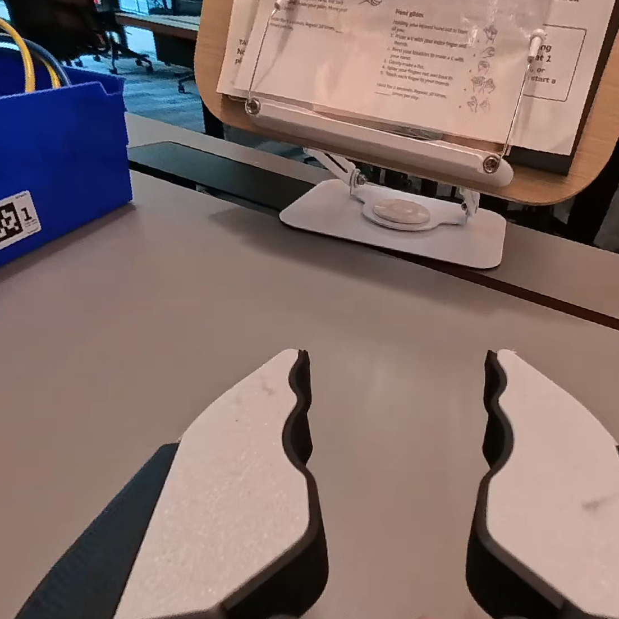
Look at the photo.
The range from the camera to the point at x=119, y=128 is 47 cm.
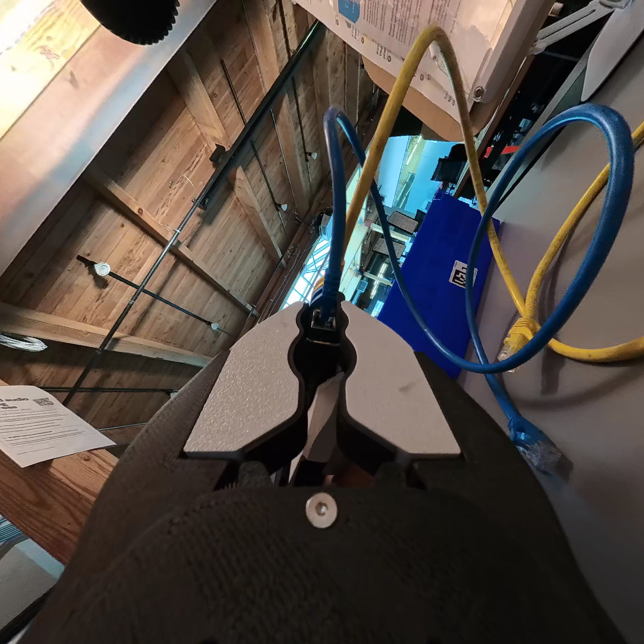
The range from the camera to the point at x=397, y=600 is 4 cm.
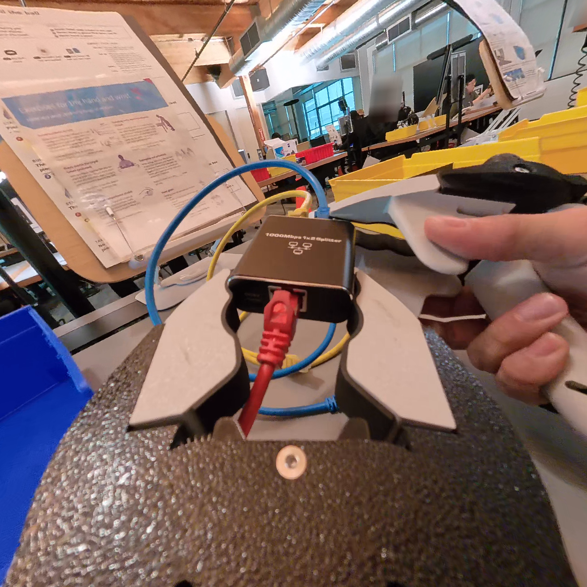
The range from the camera to the point at x=276, y=276 is 10 cm.
